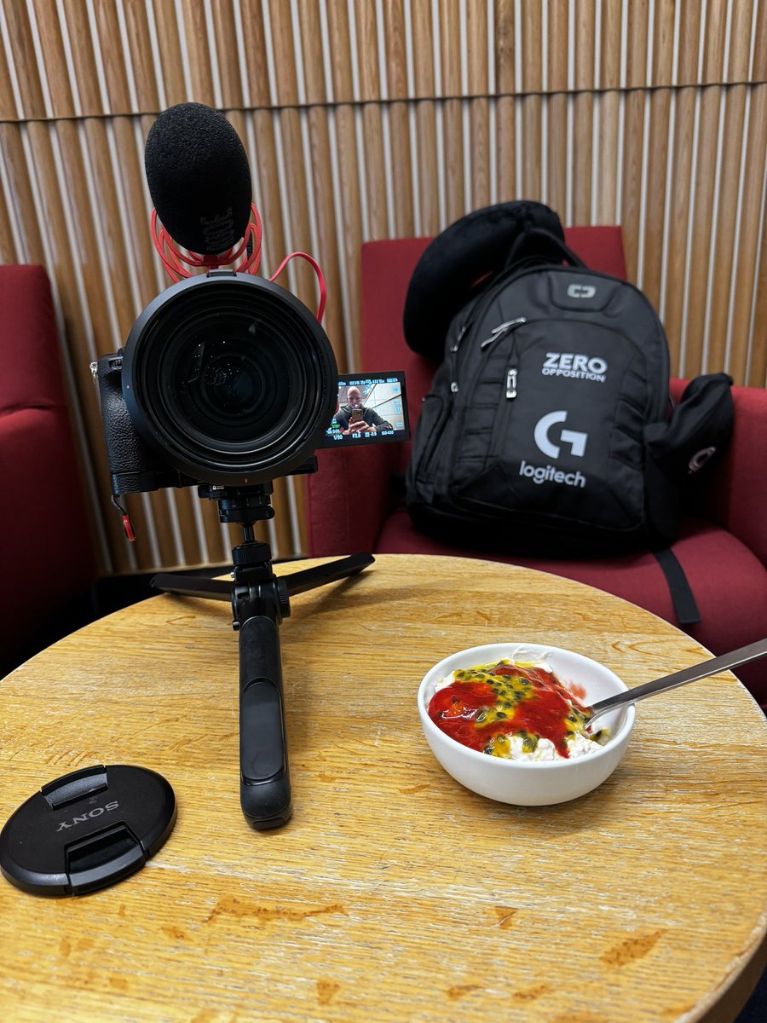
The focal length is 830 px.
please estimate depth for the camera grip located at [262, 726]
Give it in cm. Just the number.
42
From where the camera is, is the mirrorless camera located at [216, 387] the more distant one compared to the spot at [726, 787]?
Yes.
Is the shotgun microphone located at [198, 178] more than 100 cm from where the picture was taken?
No.
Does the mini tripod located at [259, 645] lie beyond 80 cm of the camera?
No.
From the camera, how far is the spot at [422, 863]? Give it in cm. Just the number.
36
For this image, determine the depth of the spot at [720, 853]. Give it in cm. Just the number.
36
